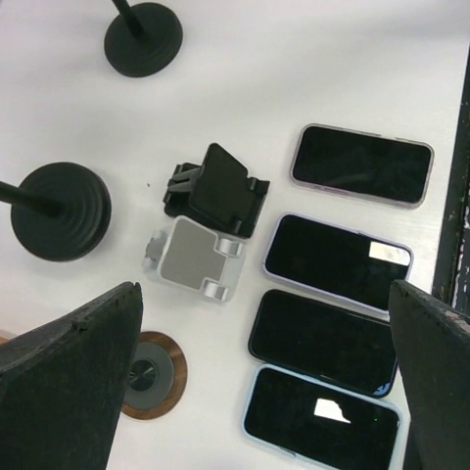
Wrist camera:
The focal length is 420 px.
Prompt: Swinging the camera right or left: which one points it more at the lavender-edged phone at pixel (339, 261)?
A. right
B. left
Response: A.

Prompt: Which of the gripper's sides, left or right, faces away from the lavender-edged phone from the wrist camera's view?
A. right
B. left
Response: B.

